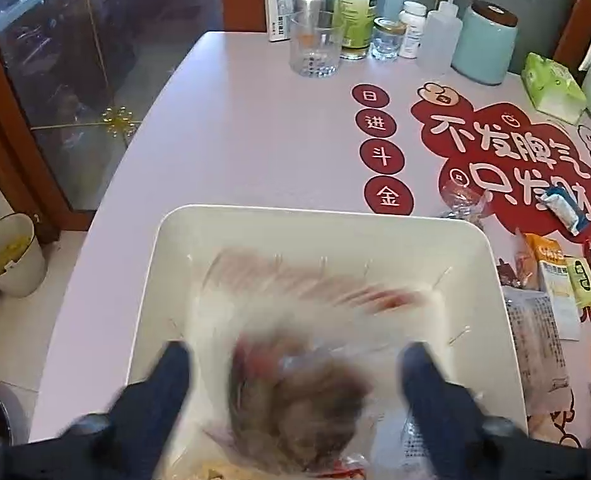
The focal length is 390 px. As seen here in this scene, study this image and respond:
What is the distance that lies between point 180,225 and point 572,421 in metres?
0.391

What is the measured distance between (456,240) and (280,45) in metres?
0.496

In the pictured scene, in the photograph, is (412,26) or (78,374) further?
(412,26)

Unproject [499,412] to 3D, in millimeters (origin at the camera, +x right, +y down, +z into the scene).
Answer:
(139, 116, 218)

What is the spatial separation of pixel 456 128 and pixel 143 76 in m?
0.681

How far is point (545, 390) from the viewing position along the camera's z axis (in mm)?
254

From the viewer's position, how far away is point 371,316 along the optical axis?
1.059 ft

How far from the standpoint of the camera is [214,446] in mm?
253

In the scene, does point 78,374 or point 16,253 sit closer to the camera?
point 78,374

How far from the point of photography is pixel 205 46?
23.96 inches

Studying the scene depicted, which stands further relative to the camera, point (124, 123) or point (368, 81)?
point (124, 123)

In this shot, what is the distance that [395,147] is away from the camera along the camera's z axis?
1.523 ft

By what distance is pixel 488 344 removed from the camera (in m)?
0.249

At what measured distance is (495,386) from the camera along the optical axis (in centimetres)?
23.0

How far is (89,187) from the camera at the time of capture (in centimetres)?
109.0

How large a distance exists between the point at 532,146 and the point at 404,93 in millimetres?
216

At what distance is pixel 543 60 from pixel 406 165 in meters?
0.449

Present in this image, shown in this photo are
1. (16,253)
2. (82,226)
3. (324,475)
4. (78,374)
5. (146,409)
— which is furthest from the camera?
(82,226)

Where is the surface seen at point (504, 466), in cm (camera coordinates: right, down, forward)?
(4.2, 4.5, 5.9)

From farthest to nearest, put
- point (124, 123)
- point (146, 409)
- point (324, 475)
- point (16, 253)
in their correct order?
1. point (16, 253)
2. point (124, 123)
3. point (324, 475)
4. point (146, 409)

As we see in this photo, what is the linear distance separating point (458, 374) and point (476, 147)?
33.0 centimetres

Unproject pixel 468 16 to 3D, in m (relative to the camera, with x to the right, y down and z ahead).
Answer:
(0.295, -0.383, 0.534)

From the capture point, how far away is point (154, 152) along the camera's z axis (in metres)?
0.436
